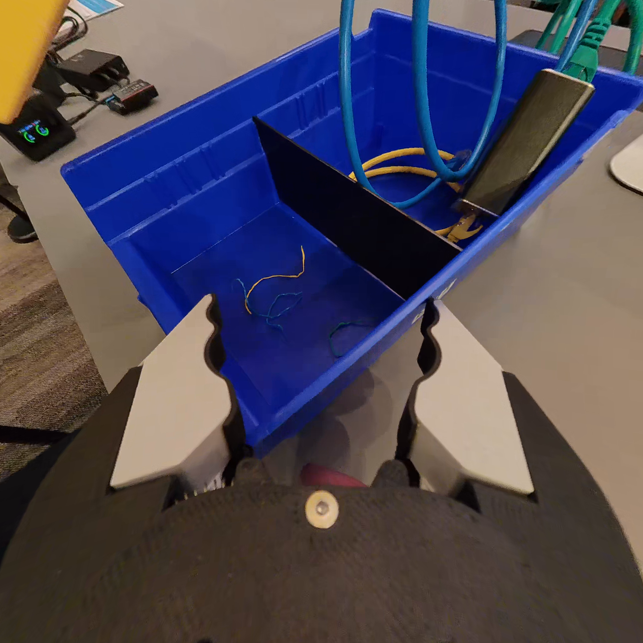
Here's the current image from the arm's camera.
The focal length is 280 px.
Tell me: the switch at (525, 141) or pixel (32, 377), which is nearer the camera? the switch at (525, 141)
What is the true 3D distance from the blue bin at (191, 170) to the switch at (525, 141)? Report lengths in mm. 227 millimetres
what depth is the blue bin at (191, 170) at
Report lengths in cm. 21.2 centimetres
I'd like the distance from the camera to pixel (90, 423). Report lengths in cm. 6.8 centimetres
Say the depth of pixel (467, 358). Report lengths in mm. 91 millimetres
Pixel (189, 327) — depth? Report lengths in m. 0.102 metres
